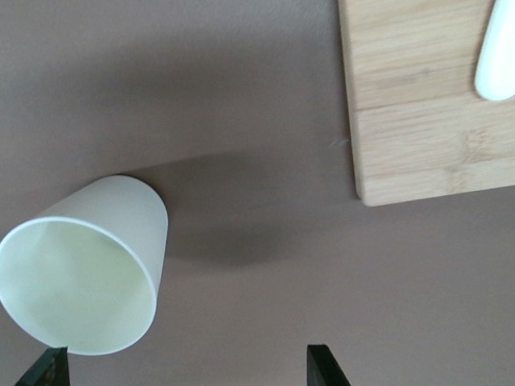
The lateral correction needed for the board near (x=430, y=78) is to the right.
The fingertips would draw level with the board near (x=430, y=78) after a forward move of 4.7 cm.
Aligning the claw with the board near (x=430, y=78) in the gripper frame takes 11.8 cm right and 11.8 cm up.
